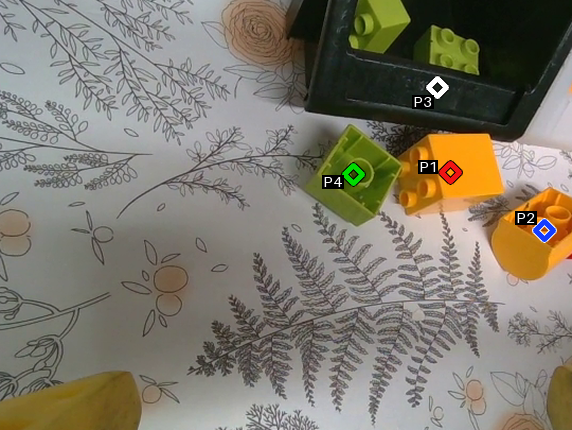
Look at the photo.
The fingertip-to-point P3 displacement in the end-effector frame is 0.045 m to the right, 0.051 m up and 0.130 m forward.
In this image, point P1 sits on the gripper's right.
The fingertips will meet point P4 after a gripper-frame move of 0.006 m to the right, 0.014 m up and 0.116 m forward.
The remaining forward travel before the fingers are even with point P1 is 0.116 m.
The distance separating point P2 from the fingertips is 0.173 m.
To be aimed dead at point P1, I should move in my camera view up.
